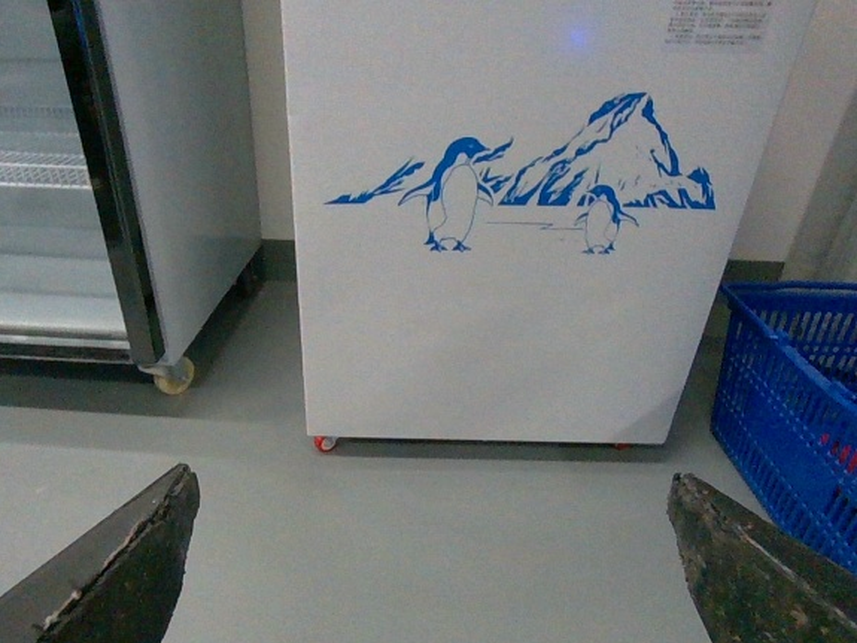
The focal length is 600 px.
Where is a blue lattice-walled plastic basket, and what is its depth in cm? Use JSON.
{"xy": [786, 402], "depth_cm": 70.9}
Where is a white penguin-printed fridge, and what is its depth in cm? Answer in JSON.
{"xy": [523, 175], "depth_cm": 60.2}
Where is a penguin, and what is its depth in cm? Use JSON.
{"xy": [455, 187], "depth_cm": 61.1}
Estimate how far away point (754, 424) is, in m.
0.76
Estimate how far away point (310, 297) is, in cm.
68.6
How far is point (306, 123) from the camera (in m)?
0.58
